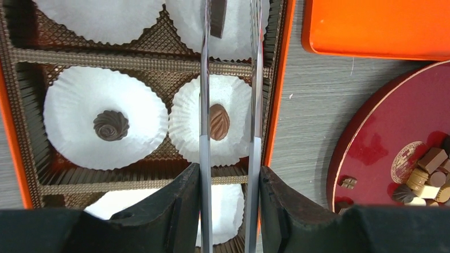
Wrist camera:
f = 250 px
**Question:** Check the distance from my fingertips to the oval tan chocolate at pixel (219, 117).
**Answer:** That's about 10.5 cm.

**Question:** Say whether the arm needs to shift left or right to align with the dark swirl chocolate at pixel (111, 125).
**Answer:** Left for the dark swirl chocolate at pixel (111, 125).

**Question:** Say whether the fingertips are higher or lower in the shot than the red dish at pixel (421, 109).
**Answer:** The fingertips are lower in the shot.

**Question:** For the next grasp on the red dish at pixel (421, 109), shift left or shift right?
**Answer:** Right, that's it.

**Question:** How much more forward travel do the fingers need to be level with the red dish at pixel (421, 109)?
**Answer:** About 16.7 cm.

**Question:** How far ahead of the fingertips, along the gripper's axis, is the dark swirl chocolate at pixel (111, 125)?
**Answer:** 6.6 cm ahead.

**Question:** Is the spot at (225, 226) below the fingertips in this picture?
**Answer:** Yes.

